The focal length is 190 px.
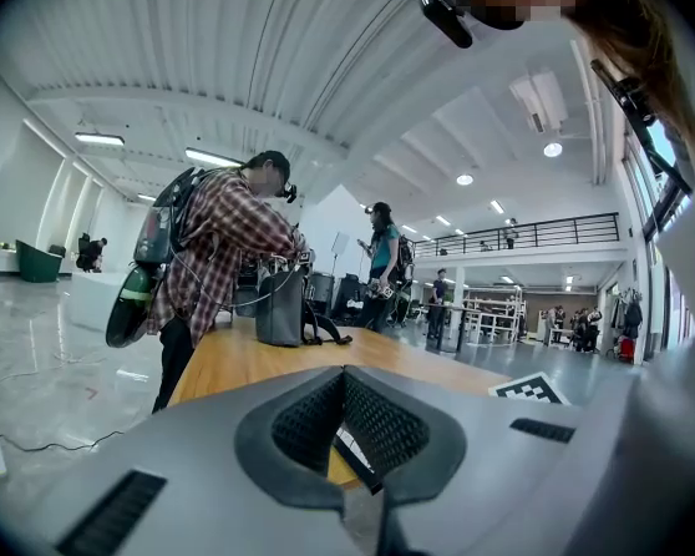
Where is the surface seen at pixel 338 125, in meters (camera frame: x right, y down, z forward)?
(-0.112, -1.946, 2.010)

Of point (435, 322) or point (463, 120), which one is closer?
point (463, 120)

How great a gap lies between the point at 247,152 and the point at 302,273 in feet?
10.260

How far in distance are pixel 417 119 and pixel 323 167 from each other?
6.038ft

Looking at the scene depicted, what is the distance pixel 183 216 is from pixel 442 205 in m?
4.827

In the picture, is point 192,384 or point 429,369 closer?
point 192,384

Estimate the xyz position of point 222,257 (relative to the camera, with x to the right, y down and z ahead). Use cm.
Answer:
(-48.8, -8.0, 65.4)

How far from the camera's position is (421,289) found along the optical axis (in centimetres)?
563.0

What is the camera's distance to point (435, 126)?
88.72 inches

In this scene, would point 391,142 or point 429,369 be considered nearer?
point 429,369

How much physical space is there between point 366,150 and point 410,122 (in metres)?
0.678

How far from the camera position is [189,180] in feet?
1.820

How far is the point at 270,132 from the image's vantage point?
6.263 ft

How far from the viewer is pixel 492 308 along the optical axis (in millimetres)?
4585

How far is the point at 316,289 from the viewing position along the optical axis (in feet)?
12.245

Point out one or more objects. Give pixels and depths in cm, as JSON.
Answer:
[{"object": "plaid shirt", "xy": [224, 247], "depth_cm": 65.7}]

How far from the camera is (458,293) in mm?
5029

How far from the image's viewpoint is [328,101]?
5.433ft
